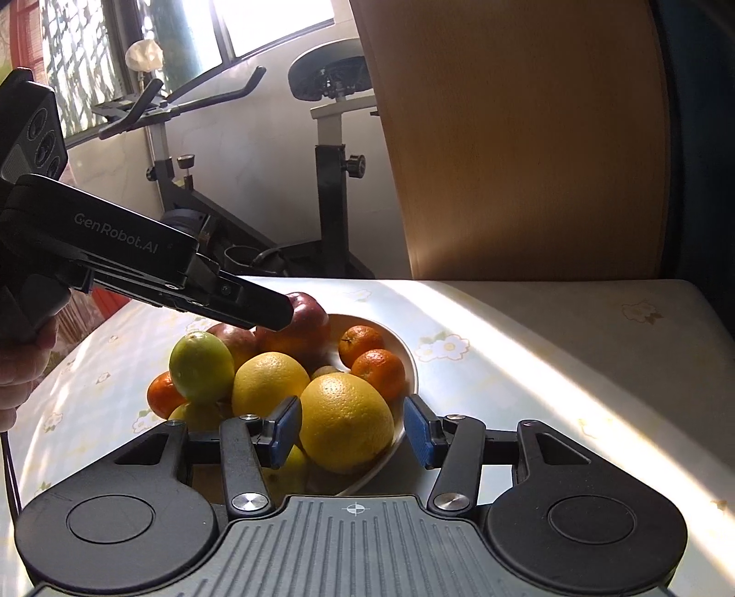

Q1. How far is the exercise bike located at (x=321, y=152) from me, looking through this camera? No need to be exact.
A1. 0.69 meters

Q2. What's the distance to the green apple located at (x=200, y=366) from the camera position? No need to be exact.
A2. 0.20 meters

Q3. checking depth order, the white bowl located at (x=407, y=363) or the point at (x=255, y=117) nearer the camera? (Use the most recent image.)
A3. the white bowl located at (x=407, y=363)

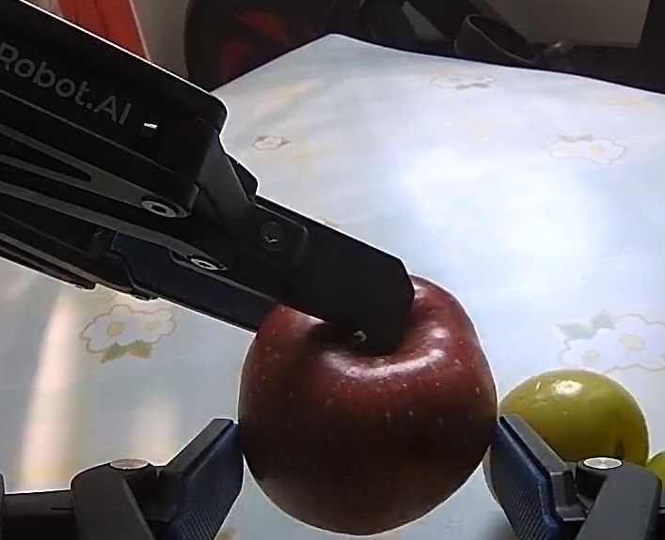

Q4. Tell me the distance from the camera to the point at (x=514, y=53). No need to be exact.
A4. 0.71 meters

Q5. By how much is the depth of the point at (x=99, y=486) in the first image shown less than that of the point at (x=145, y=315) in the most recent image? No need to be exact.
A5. 0.26 meters

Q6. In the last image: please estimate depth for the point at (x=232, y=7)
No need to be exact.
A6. 1.09 meters

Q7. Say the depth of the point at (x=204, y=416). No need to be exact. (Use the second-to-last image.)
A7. 0.21 meters

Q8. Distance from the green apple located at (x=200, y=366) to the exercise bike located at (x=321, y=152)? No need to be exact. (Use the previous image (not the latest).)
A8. 0.63 meters

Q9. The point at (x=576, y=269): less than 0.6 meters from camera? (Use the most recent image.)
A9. yes

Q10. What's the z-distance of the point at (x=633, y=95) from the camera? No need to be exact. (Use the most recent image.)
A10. 0.43 meters

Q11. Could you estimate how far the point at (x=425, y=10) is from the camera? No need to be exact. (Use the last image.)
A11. 0.90 meters

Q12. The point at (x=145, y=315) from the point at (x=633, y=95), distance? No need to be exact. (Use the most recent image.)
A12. 0.34 meters

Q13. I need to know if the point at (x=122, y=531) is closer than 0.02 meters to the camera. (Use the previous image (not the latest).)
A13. no

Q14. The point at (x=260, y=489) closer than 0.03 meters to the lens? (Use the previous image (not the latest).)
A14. no

